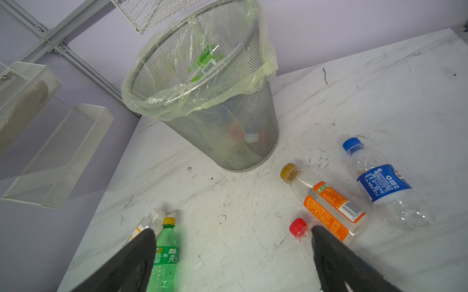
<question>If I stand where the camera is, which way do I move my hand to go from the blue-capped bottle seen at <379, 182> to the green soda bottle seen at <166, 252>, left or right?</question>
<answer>left</answer>
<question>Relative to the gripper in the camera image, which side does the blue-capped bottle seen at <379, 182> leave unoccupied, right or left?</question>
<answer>left</answer>
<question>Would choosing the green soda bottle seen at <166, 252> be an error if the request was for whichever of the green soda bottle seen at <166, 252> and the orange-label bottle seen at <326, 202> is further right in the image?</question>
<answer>yes</answer>
